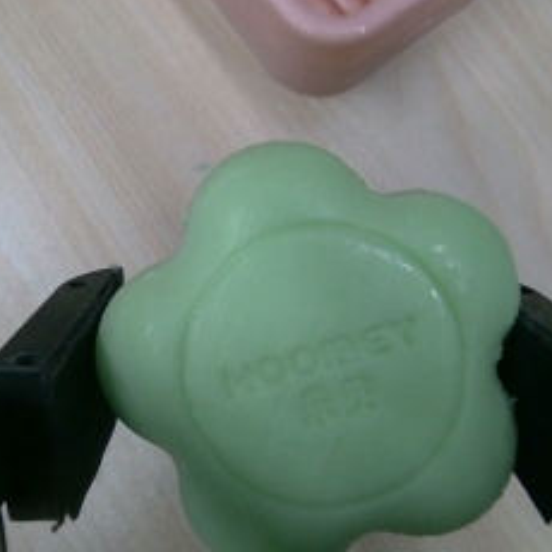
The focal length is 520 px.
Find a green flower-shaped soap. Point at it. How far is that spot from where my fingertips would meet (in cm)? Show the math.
Where the fingertips would meet: pixel (280, 294), depth: about 11.2 cm
Green flower-shaped soap: pixel (301, 342), depth: about 6.7 cm
Ahead = object depth - fingertip depth = 6.7 - 11.2 = -4.5 cm
Right of the fingertips: about -0.1 cm
Down from the fingertips: about 0.3 cm
Distance = sqrt(ahead^2 + right^2 + down^2) = sqrt((-4.5)^2 + (-0.1)^2 + 0.3^2) = 4.5 cm
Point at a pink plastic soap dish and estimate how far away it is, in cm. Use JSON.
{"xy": [322, 25], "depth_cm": 14.2}
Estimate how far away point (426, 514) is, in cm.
7.0
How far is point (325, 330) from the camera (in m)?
0.067
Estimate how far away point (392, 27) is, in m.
0.147
